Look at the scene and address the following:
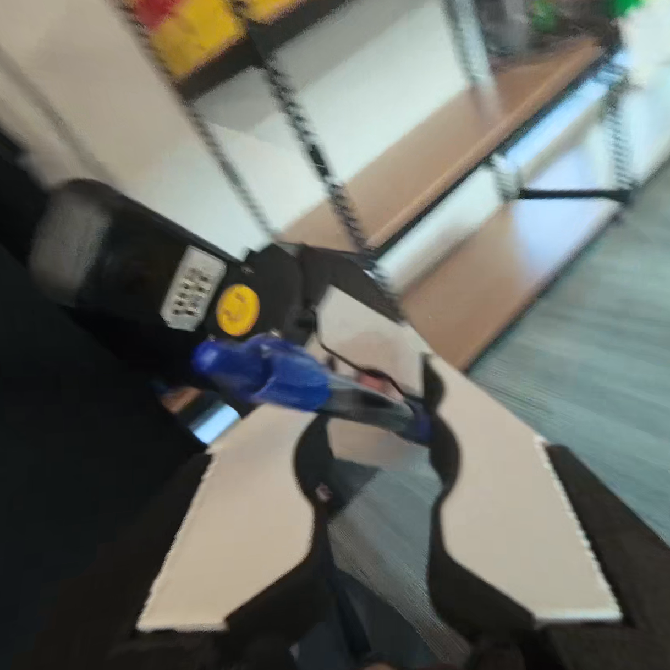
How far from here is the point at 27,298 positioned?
0.850 ft

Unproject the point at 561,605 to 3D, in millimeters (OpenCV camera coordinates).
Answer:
(33, 40, 56)

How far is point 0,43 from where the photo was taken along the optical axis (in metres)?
1.411

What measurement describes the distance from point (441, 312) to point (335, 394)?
6.105 ft

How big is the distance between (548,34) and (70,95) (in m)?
1.748

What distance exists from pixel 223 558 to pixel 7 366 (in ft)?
0.704

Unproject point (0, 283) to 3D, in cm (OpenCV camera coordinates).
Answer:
(-16.4, -2.1, 25.0)

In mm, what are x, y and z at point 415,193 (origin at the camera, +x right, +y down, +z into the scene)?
(265, -411, 1426)

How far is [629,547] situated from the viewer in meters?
0.064

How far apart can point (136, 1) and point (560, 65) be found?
1344 mm

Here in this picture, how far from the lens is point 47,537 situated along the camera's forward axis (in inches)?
8.46

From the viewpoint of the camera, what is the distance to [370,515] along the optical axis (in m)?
1.381

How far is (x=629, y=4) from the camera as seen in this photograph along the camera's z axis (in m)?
1.668

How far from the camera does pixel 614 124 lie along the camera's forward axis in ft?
5.760

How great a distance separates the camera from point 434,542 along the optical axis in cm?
6.8

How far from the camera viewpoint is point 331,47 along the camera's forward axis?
1804 millimetres
